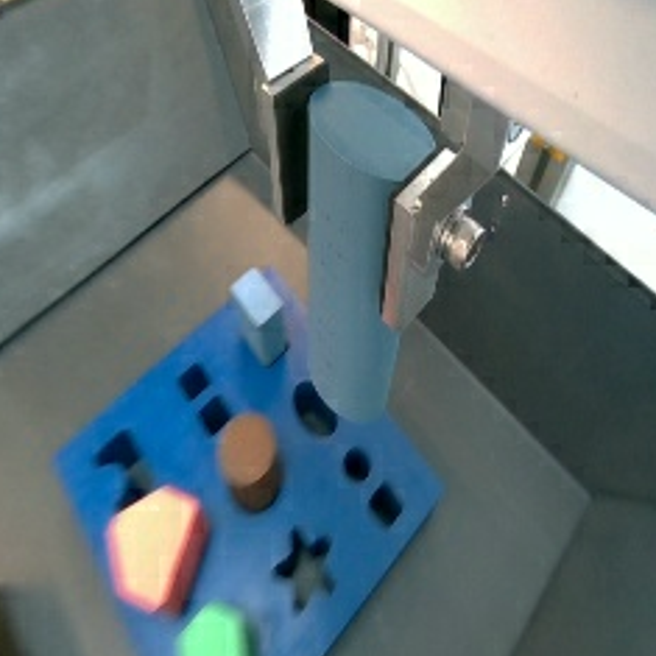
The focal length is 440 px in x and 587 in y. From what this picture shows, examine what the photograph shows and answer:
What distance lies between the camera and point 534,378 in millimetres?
398

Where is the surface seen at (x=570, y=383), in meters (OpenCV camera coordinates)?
(0.210, 0.036, 0.374)

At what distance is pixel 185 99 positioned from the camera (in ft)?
1.740

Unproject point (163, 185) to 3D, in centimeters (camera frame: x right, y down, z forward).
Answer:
(-19.7, -12.8, 52.0)

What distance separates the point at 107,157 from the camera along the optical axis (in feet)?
1.608

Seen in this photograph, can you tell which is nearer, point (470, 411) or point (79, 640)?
point (79, 640)

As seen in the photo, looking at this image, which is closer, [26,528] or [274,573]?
[274,573]

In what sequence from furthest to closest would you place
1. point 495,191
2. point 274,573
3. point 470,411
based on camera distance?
point 470,411
point 495,191
point 274,573

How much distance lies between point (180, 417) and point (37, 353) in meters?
0.196

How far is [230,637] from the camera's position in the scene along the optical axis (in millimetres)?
259

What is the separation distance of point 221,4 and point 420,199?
1.671ft

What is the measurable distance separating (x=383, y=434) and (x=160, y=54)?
1.385 ft

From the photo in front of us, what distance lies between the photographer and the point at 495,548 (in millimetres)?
377

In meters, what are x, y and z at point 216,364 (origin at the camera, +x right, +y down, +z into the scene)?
(-0.100, 0.024, 0.391)

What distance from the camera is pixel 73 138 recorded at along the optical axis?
0.473m

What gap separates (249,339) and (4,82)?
331 millimetres

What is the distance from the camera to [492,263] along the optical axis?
1.276ft

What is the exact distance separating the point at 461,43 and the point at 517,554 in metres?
0.381

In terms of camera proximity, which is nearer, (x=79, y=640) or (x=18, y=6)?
(x=79, y=640)

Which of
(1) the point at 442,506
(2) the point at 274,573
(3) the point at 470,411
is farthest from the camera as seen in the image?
(3) the point at 470,411

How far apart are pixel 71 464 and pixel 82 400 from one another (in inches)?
3.52

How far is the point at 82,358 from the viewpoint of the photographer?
0.447 metres

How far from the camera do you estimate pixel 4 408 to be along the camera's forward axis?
1.389ft
